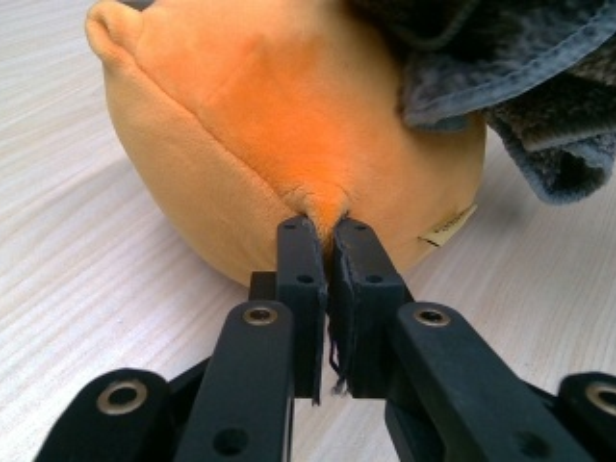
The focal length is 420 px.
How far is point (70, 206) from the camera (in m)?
0.196
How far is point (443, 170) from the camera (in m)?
0.139
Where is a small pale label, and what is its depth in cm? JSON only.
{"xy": [447, 228], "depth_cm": 16.0}
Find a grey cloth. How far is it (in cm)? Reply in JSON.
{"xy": [541, 52], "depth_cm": 11.5}
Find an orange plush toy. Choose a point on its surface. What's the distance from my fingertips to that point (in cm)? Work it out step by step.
Where the fingertips would meet: pixel (320, 258), depth: about 11.4 cm
Orange plush toy: pixel (255, 81), depth: about 12.4 cm
Ahead = object depth - fingertip depth = 12.4 - 11.4 = 1.0 cm
Right of the fingertips: about -1.9 cm
Down from the fingertips: about -5.2 cm
Total distance = sqrt(ahead^2 + right^2 + down^2) = sqrt(1.0^2 + (-1.9)^2 + (-5.2)^2) = 5.6 cm
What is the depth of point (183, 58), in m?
0.127
